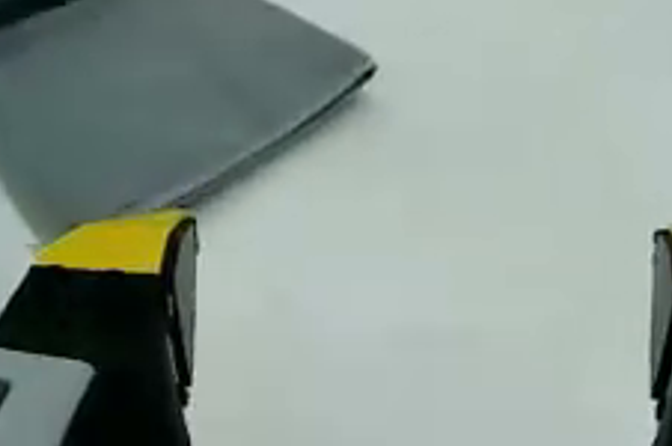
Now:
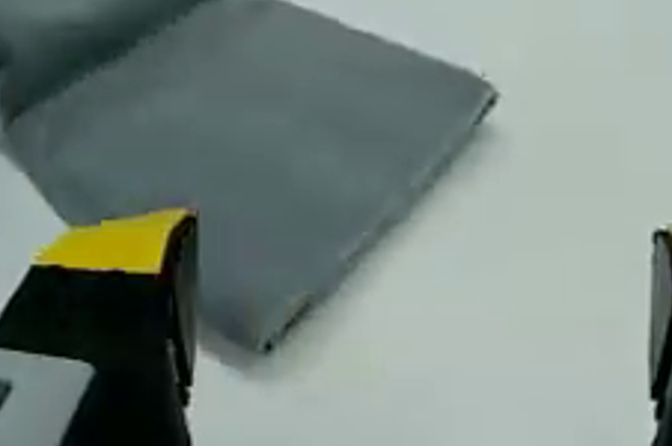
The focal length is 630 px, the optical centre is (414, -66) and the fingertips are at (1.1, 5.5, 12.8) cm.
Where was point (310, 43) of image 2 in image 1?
[228, 12]
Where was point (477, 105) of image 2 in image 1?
[354, 72]
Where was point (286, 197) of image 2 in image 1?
[183, 145]
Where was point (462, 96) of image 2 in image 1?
[340, 62]
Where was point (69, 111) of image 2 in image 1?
[8, 50]
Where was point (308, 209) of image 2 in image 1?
[192, 155]
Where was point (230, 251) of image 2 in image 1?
[132, 189]
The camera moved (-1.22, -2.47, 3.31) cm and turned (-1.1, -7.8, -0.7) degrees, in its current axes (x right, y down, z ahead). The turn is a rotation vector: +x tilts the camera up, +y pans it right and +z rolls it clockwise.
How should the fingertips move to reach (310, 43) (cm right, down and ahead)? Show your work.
Same point in image 1: (228, 12)
Lens distortion: small
With the camera's turn undone = (228, 12) rotated by (1.1, 7.8, 0.7) degrees = (318, -4)
Disparity in y = -4 − 43 = -47 px
Pixels from centre = -4 − (-66) = 62 px
Depth = (focal length × move down − pixels from centre × move ahead) / disparity = (630 × (-2.47) − 62 × 3.31) / (-47) = (-1556.1 − 205.22) / (-47) = -1761.32 / (-47) = 37.5 cm
Right of the camera ≈ -6.3 cm
Down from the camera ≈ 6.6 cm
From the fingertips = (right, down, depth) − fingertips = (-6.3, 6.6, 37.5) − (1.1, 5.5, 12.8) = (-7.4, 1.1, 24.7) cm
If I closed now, would that point be between the fingertips? no
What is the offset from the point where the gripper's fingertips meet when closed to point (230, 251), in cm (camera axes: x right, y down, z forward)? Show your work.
Same point in image 1: (132, 189)
Lens distortion: too large to triangulate
Estimated depth ≈ 23.6 cm
Right of the camera ≈ -7.8 cm
Down from the camera ≈ 13.5 cm
From the fingertips = (right, down, depth) − fingertips = (-7.8, 13.5, 23.6) − (1.1, 5.5, 12.8) = (-8.9, 8.0, 10.8) cm
If I closed now, would that point be between the fingertips? no
